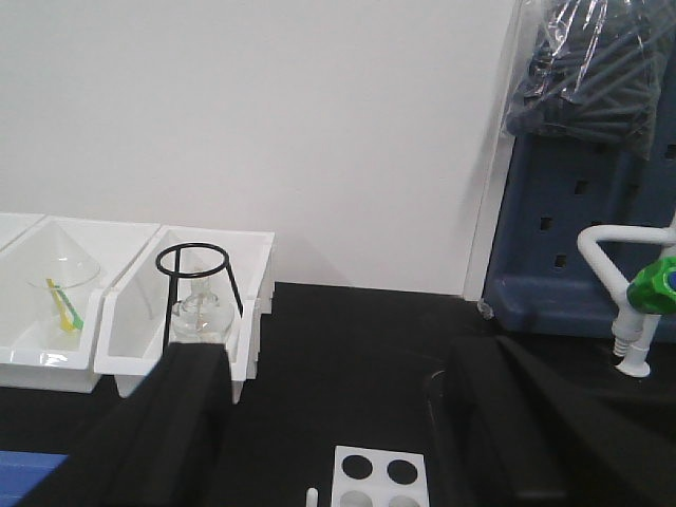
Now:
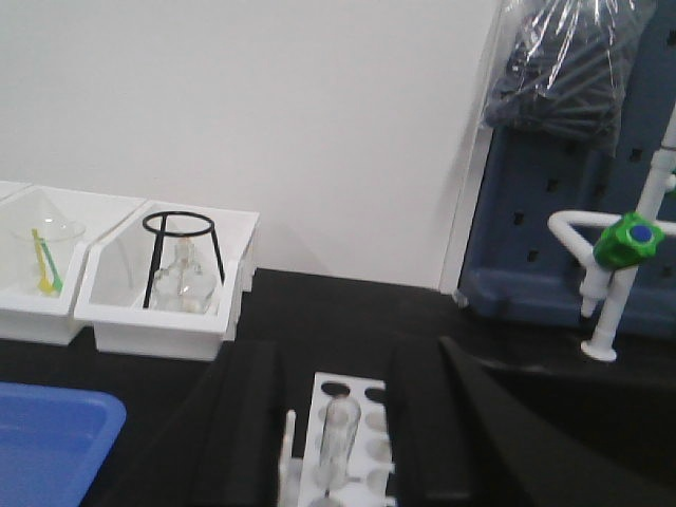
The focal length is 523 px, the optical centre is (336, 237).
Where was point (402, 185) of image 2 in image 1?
[421, 193]
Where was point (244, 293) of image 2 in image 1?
[263, 316]
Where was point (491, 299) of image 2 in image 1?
[518, 313]
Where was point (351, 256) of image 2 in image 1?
[370, 266]
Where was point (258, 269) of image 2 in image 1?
[276, 285]
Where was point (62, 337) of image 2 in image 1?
[84, 385]
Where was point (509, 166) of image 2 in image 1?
[534, 170]
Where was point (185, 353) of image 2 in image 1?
hidden
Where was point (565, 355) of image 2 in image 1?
[597, 371]
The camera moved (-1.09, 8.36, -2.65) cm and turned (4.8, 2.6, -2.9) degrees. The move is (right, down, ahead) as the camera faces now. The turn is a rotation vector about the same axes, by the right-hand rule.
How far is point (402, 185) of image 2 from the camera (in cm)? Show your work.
Match in image 1: (421, 193)
Lens distortion: small
Without the rotation = (421, 193) rotated by (-4.8, -2.6, 2.9) degrees = (398, 241)
Disparity in y = 241 - 185 = 56 px
Pixels from centre = 241 - 237 = 4 px
Depth = (focal length * move down - pixels from centre * move ahead) / disparity = (523 * 8.36 - 4 * (-2.65)) / 56 = (4372.28 - (-10.6)) / 56 = 4382.88 / 56 = 78.3 cm
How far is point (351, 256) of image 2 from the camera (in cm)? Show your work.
Match in image 1: (370, 266)
Lens distortion: small
Without the rotation = (370, 266) rotated by (-4.8, -2.6, 2.9) degrees = (344, 311)
Disparity in y = 311 - 256 = 55 px
Pixels from centre = 311 - 237 = 74 px
Depth = (focal length * move down - pixels from centre * move ahead) / disparity = (523 * 8.36 - 74 * (-2.65)) / 55 = (4372.28 - (-196.1)) / 55 = 4568.38 / 55 = 83.1 cm
